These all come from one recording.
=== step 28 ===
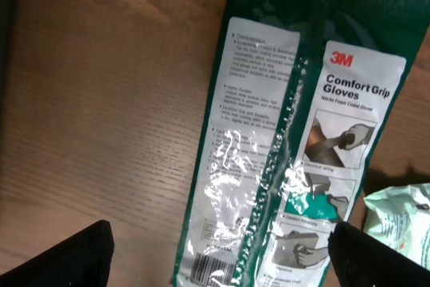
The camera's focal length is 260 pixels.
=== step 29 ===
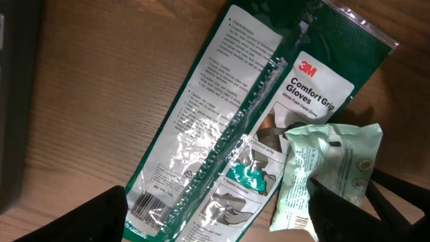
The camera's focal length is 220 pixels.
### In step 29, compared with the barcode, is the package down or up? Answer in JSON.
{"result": "up"}

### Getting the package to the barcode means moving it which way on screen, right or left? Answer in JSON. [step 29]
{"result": "left"}

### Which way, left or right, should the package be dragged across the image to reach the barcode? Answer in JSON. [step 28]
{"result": "left"}

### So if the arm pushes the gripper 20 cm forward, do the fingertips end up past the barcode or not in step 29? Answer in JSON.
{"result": true}

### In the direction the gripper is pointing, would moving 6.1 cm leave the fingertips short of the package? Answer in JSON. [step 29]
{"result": true}

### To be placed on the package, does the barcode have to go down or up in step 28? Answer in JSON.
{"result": "up"}

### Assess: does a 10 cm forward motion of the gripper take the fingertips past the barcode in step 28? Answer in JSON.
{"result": true}

